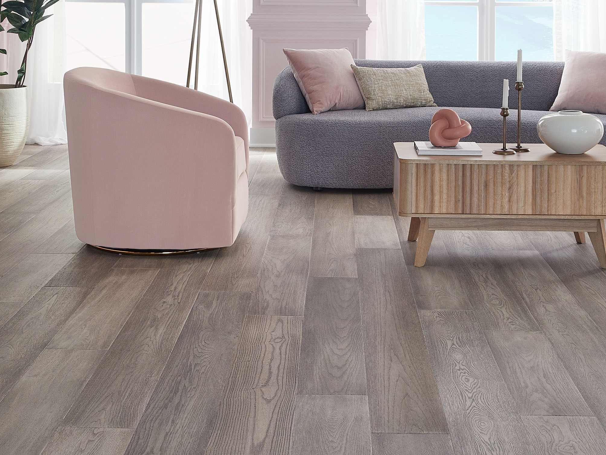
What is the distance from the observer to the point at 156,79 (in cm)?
306

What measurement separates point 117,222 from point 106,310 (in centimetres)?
58

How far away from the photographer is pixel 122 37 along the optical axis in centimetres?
563

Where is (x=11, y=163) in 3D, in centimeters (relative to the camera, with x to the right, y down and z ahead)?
(-205, -45, 454)

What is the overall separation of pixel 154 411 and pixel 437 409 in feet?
2.14

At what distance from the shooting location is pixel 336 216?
3288mm

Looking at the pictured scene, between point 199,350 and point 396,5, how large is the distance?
4237 millimetres

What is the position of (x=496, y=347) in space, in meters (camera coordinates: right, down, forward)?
(0.54, 0.34, 1.80)

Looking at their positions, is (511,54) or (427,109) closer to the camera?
(427,109)

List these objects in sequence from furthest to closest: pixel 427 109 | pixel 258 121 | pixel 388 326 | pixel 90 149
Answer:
pixel 258 121 > pixel 427 109 > pixel 90 149 > pixel 388 326

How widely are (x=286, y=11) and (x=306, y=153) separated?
1.92 m

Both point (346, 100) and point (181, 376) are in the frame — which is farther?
point (346, 100)

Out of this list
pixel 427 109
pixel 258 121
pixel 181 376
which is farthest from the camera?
pixel 258 121

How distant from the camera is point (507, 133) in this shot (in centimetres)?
360

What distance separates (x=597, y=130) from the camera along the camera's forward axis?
2.48 m

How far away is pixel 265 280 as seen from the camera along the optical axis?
92.9 inches

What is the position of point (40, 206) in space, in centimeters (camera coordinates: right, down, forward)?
(-140, -11, 344)

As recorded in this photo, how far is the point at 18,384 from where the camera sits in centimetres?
160

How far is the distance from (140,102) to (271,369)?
1265mm

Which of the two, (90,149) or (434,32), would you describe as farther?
(434,32)

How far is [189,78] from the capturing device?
4549 millimetres

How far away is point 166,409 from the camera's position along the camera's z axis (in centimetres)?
149

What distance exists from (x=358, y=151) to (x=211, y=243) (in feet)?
4.63
